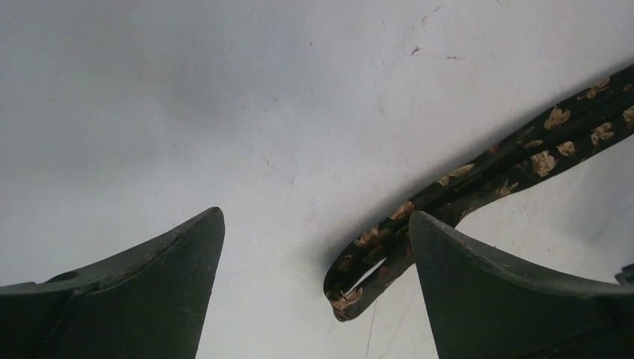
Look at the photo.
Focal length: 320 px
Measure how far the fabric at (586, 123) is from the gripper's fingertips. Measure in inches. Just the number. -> 11.1
